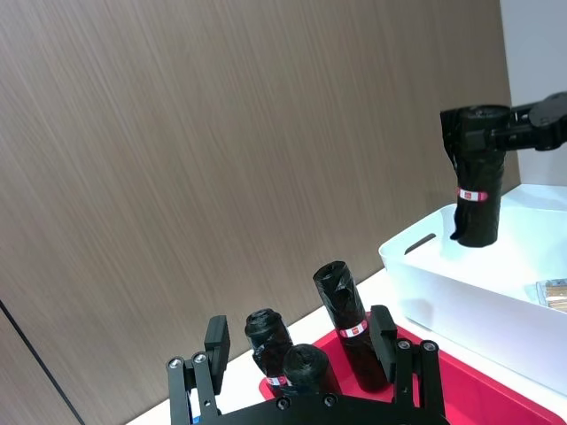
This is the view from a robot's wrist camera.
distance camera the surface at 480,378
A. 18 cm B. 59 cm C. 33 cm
C

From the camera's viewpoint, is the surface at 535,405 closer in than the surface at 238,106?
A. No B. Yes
B

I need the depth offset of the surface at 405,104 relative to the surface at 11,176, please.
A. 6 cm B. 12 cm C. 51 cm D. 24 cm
D

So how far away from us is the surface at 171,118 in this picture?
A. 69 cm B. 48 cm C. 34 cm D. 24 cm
B

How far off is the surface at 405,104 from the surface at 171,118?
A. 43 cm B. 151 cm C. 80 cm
A

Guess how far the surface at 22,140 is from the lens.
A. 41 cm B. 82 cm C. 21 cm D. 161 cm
A

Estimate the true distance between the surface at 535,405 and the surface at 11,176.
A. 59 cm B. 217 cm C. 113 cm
A

